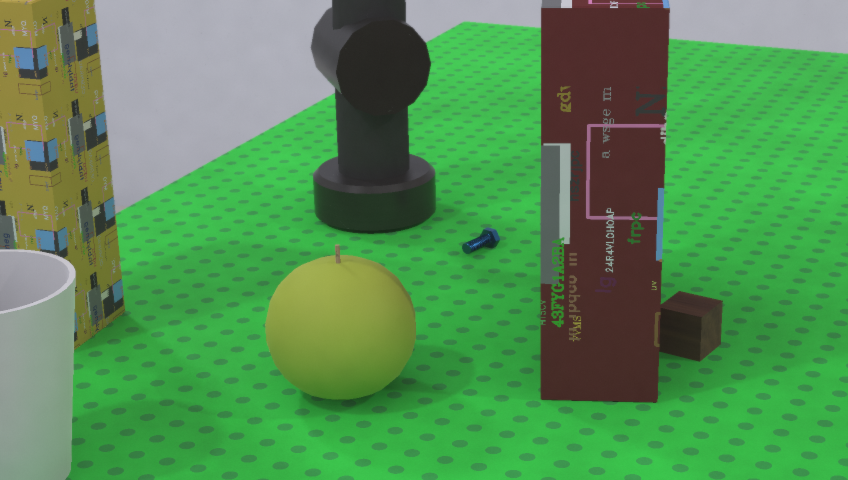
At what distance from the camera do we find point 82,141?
3.071 ft

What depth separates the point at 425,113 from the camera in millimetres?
1390

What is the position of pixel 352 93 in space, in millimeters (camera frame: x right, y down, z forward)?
(-48, -99, 1083)

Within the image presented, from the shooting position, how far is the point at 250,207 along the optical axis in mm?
1178

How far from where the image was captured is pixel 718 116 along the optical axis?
1361 millimetres

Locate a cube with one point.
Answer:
(690, 325)

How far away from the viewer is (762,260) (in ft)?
3.471

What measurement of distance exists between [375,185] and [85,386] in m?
0.283

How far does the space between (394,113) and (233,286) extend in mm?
166

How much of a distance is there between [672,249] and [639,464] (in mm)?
297

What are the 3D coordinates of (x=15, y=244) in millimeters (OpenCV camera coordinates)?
(-237, 3, 935)

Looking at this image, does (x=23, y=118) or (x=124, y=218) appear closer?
(x=23, y=118)

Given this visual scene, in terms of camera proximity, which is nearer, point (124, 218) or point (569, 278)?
point (569, 278)

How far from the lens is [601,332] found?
85.9 cm

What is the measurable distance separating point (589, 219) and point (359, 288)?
0.414 feet

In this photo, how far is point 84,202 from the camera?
94.5 centimetres

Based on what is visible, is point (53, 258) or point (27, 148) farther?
point (27, 148)

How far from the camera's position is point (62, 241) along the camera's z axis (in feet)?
3.041
